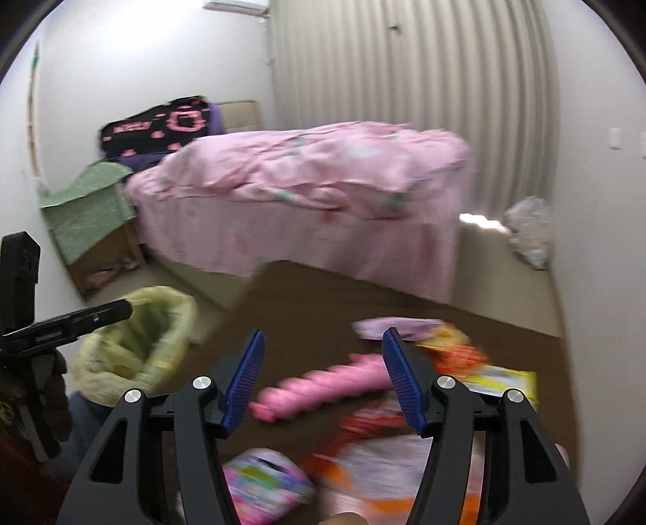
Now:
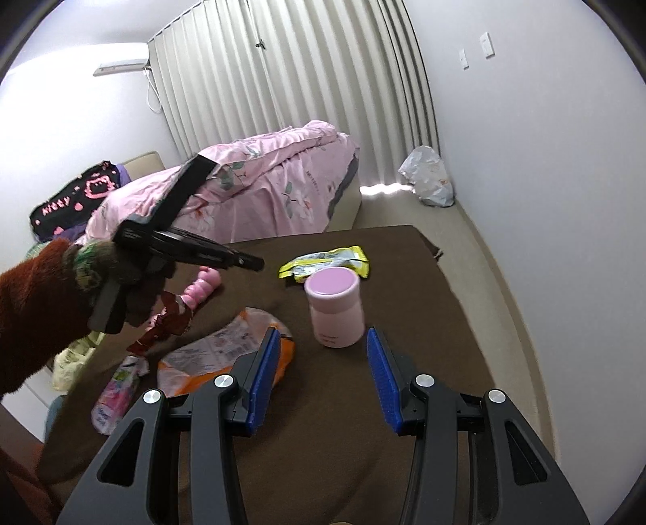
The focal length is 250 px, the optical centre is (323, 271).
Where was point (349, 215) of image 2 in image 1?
hidden
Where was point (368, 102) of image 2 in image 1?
[494, 129]
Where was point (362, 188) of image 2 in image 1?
[464, 214]
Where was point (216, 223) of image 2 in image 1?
[349, 241]
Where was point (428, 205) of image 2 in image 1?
[522, 261]
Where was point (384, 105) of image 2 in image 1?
[509, 138]
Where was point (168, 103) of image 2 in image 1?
[282, 58]
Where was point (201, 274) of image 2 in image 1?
[355, 360]
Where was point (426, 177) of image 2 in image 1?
[532, 233]
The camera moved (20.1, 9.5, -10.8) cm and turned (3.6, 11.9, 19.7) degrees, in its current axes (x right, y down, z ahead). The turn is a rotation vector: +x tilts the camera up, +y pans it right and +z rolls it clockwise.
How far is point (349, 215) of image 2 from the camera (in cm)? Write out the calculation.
Same point in image 1: hidden, so can't triangulate
Depth ≈ 143.8 cm
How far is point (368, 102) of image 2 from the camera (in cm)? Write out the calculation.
Same point in image 1: (494, 129)
Lens distortion: too large to triangulate
Depth ≈ 175.0 cm
